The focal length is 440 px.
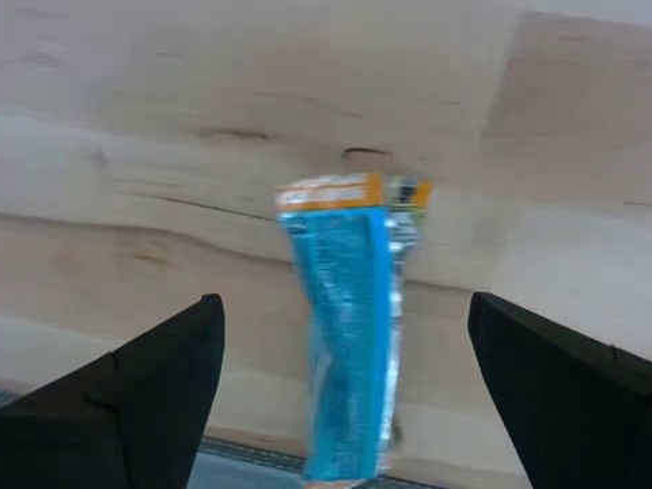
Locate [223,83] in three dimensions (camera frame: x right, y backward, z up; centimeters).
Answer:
(-2.6, -11.1, 4.1)

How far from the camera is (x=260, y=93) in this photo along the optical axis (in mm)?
111

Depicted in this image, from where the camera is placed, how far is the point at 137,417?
0.062m

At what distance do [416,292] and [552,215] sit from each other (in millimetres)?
44

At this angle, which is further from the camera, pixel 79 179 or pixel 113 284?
pixel 113 284

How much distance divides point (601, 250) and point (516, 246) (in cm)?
2.1

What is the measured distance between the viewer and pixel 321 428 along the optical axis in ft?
0.465

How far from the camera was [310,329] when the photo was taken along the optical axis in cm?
14.2

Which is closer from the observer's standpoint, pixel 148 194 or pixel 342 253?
pixel 342 253

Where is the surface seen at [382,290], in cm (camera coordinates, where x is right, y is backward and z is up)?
(1.4, -11.1, -1.1)

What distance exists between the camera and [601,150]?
10.5 cm

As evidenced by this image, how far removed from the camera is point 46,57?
0.378 feet

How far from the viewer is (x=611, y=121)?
3.99 inches

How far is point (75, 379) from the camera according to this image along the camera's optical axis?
6.3 cm

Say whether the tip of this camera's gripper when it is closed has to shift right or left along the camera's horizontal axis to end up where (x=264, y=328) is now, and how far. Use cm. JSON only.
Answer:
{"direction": "left", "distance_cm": 3.0}

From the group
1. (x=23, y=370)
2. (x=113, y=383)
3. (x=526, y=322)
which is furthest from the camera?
(x=23, y=370)

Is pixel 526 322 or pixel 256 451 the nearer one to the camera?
pixel 526 322

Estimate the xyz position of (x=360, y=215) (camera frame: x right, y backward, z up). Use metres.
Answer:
(0.008, -0.108, 0.007)

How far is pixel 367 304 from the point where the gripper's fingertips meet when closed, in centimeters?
0.4

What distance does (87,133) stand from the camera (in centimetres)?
12.6

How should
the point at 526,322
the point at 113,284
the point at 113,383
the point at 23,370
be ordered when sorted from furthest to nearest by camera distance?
the point at 23,370 → the point at 113,284 → the point at 526,322 → the point at 113,383

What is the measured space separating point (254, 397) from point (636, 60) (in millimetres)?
161

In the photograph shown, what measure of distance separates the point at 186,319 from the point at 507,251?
3.42 inches

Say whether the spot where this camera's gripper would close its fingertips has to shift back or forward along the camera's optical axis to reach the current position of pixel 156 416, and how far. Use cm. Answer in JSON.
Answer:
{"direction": "back", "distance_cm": 4.2}

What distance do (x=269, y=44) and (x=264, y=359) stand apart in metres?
0.109

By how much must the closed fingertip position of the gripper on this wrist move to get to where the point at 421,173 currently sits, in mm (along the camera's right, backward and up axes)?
(17, -6, 36)

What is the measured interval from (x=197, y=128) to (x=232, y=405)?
0.386 ft
